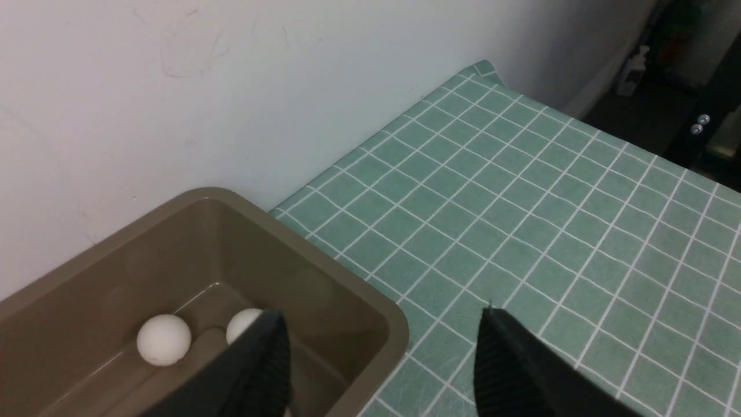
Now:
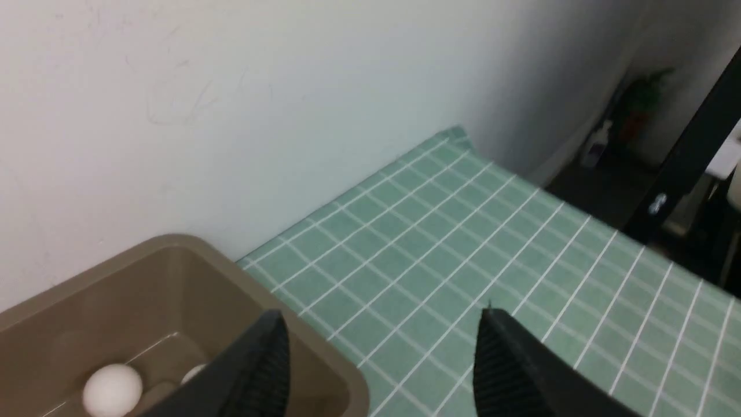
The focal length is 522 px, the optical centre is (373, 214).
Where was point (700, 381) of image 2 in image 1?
out of view
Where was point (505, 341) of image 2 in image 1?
on the gripper
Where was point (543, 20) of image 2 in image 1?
out of view
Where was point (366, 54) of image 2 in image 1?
out of view
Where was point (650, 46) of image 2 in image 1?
out of view
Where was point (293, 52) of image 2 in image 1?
out of view
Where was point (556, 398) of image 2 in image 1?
on the gripper
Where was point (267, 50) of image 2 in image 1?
out of view
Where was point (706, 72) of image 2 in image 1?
out of view
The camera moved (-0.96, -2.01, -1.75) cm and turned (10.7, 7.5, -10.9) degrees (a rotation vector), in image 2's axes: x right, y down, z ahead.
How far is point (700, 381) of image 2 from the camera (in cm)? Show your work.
In image 1: out of view, so can't triangulate
Depth ≈ 54.9 cm
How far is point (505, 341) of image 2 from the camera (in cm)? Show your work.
In image 1: it moves with the camera, so can't triangulate
Depth ≈ 9.8 cm
